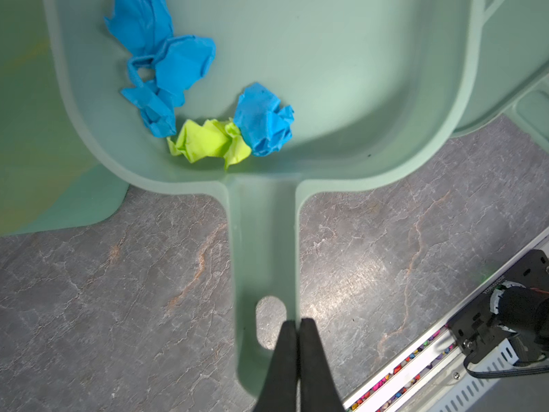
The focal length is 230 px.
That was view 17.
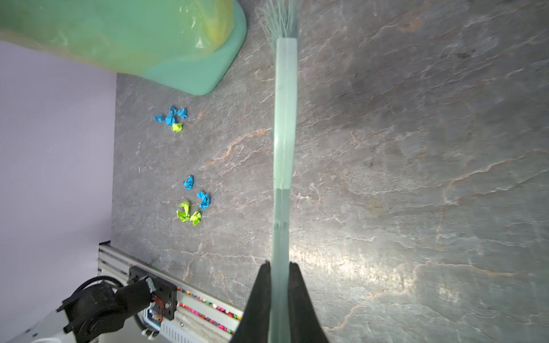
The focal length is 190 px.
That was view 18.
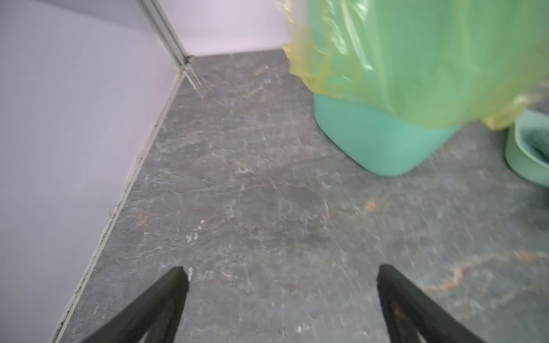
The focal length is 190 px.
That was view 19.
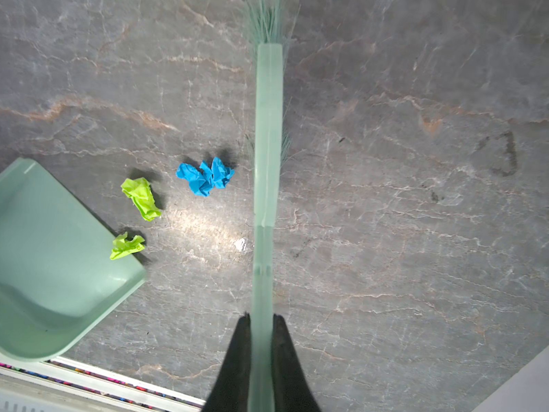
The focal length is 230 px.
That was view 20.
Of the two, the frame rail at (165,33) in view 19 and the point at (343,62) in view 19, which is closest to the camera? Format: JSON {"result": "point at (343,62) in view 19"}
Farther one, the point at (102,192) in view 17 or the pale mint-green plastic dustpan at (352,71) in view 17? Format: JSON {"result": "point at (102,192) in view 17"}
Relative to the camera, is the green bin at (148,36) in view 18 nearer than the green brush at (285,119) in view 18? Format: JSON {"result": false}
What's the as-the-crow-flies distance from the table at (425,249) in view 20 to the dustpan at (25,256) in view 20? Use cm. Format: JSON {"result_cm": 40.5}
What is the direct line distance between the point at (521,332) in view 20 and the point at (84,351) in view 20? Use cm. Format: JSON {"result_cm": 53.6}
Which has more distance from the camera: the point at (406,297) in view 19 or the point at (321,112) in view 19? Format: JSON {"result": "point at (321,112) in view 19"}
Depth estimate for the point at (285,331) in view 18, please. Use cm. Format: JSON {"result_cm": 7.3}
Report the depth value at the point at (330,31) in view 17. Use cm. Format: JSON {"result_cm": 9.7}
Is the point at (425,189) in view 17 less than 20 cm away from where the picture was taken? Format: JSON {"result": false}
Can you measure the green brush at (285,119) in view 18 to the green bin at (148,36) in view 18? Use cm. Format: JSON {"result_cm": 27.1}
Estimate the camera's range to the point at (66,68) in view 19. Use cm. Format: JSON {"result_cm": 31.7}
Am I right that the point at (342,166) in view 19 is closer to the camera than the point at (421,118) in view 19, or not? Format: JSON {"result": false}
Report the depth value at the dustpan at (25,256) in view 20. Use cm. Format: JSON {"result_cm": 21.3}
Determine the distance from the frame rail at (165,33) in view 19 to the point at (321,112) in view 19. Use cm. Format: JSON {"result_cm": 45.6}
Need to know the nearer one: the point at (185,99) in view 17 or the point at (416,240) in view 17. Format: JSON {"result": "point at (185,99) in view 17"}
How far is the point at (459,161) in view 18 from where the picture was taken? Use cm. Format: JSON {"result_cm": 20.7}
